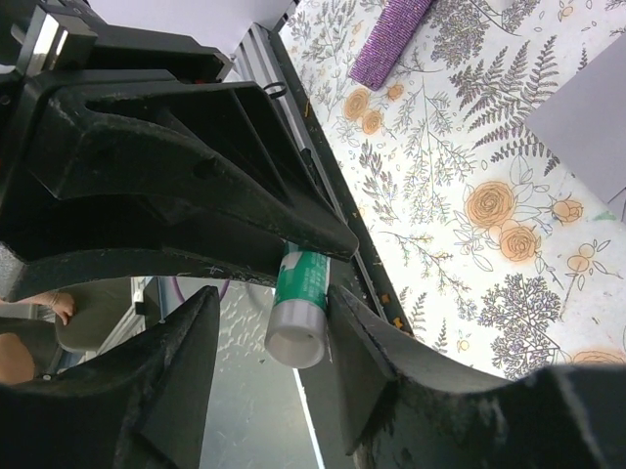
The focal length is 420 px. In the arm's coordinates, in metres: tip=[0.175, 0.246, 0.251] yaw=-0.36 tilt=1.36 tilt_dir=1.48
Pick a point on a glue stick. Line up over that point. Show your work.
Glue stick: at (295, 334)
Where the gripper would land: (272, 291)
Error right in the picture: about 0.015 m
Error up in the picture: about -0.016 m
Picture right, in the arm's axes = (cos(yaw), sin(yaw)) = (cos(-0.36), sin(-0.36)) = (0.936, -0.352)
Picture up, in the arm's axes = (-sin(yaw), cos(yaw)) = (0.352, 0.936)
Move = error right * picture right + error up * picture up = 0.015 * (0.936, -0.352) + (-0.016) * (0.352, 0.936) = (0.008, -0.020) m
Target = tip + move = (0.175, 0.246) + (0.008, -0.020) = (0.183, 0.226) m
Distance to move = sqrt(0.008^2 + (-0.020)^2) = 0.022 m
Lined up before moving (within 0.02 m)? 0.022 >= 0.02, so no
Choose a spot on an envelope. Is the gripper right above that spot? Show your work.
Envelope: at (608, 122)
Where the gripper would land: (272, 291)
Error right in the picture: about 0.065 m
Error up in the picture: about 0.142 m
Picture right, in the arm's axes = (cos(yaw), sin(yaw)) = (cos(-0.36), sin(-0.36)) = (0.936, -0.352)
Picture up, in the arm's axes = (-sin(yaw), cos(yaw)) = (0.352, 0.936)
Move = error right * picture right + error up * picture up = 0.065 * (0.936, -0.352) + 0.142 * (0.352, 0.936) = (0.111, 0.110) m
Target = tip + move = (0.175, 0.246) + (0.111, 0.110) = (0.286, 0.356) m
Distance to move = sqrt(0.111^2 + 0.110^2) = 0.156 m
Lined up (within 0.02 m)? 0.156 >= 0.02, so no
